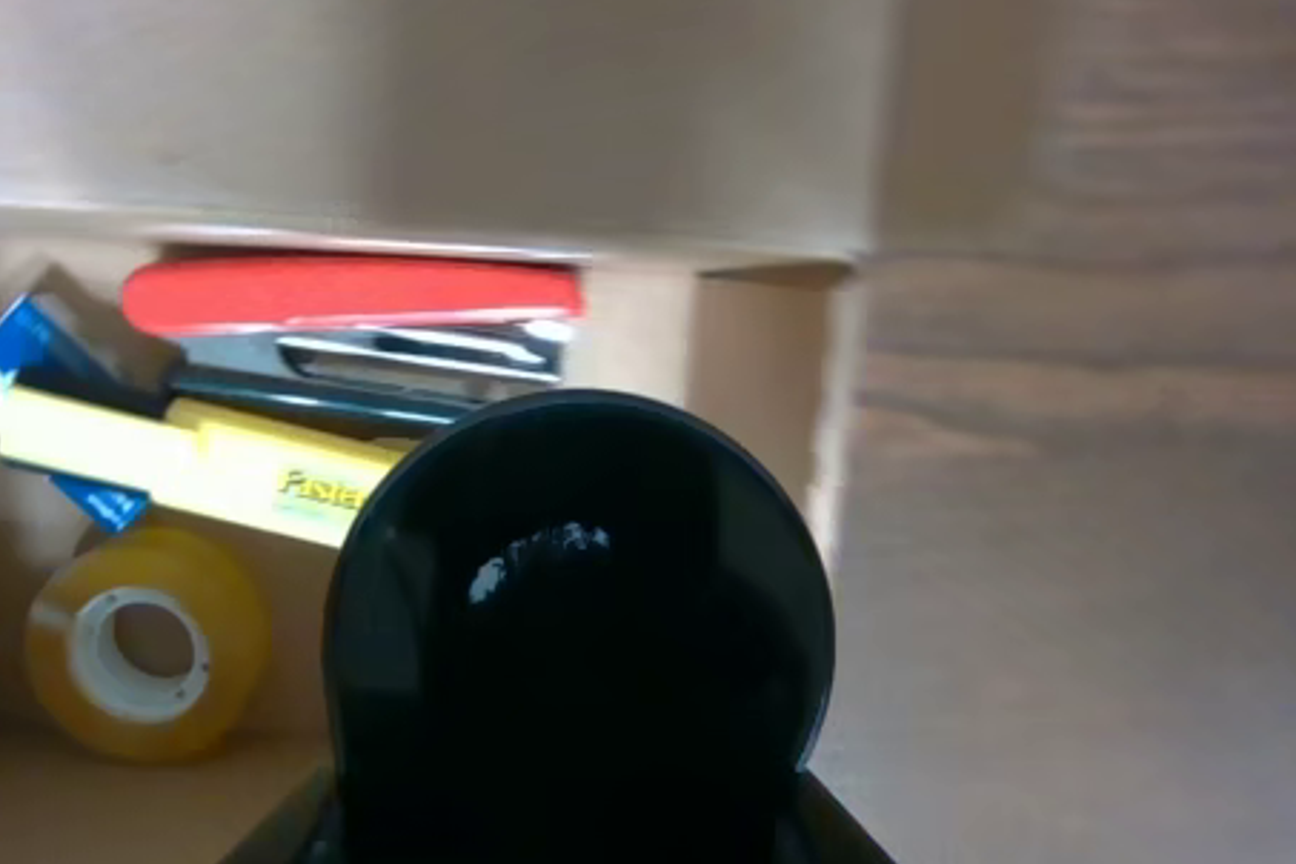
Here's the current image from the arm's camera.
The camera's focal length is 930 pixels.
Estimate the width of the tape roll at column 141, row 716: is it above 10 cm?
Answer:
no
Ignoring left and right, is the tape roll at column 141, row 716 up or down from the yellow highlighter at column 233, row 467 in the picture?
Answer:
down
